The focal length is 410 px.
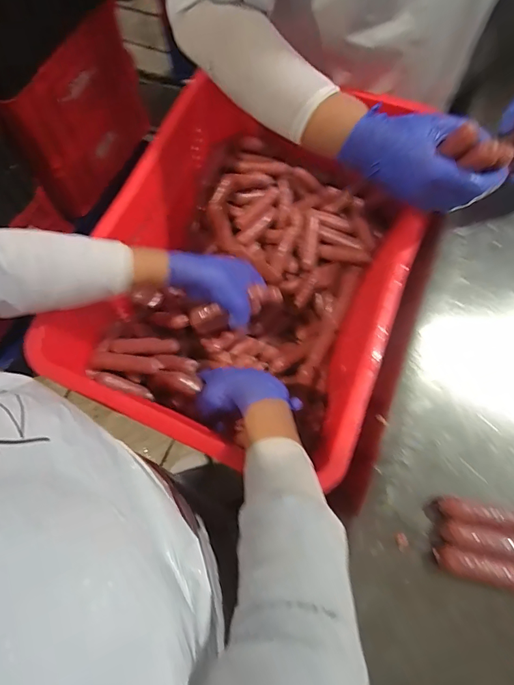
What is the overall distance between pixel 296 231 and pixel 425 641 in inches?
20.27

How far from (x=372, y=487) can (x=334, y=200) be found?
433mm

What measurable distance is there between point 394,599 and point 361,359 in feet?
0.72

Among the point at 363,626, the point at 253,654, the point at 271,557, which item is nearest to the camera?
the point at 253,654

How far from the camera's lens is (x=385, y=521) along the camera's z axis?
422 mm

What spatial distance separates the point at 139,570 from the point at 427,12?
63.0 centimetres

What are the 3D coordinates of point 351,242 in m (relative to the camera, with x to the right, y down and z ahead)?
(0.148, -0.159, 0.652)

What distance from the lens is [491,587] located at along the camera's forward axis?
15.50 inches

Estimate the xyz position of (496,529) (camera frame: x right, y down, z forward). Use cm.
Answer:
(21.5, 16.7, 39.9)

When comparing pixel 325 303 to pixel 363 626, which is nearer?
pixel 363 626

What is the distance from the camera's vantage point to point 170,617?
21.0 cm

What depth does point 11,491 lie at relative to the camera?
167 millimetres

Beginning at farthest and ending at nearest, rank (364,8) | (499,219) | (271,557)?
(499,219), (364,8), (271,557)

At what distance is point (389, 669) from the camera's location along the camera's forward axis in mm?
393

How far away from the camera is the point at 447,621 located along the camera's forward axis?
39.5cm

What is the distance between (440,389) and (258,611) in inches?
11.79

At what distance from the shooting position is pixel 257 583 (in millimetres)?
271

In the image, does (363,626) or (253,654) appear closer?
(253,654)

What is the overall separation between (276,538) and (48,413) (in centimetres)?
16.5

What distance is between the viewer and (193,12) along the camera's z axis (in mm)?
419

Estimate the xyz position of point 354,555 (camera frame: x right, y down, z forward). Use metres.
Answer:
(0.092, 0.202, 0.417)

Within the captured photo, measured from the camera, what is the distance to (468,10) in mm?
486
